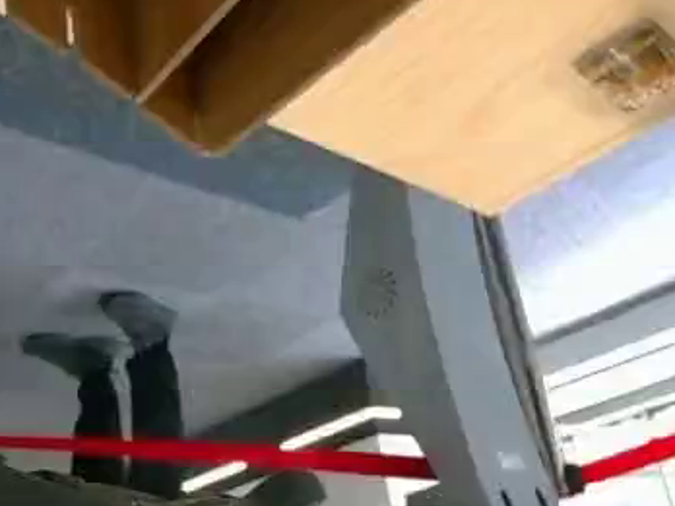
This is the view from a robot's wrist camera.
Camera distance of the spot at x=136, y=223? Round it.
220 cm
In this picture, how far from the camera is the spot at x=64, y=346? Round it.
284 cm
How far back from the spot at x=369, y=305 is the spot at x=249, y=216 along the optical axis? Round it.
78 cm
Compute the depth of the spot at x=392, y=208 in camera coordinates. Round it.
150 cm
In this picture, how far from the camera is the spot at x=462, y=454? Round it.
128 cm
Would the spot at x=454, y=384 be more than 100 cm from the camera in this shot? (yes/no)
Yes
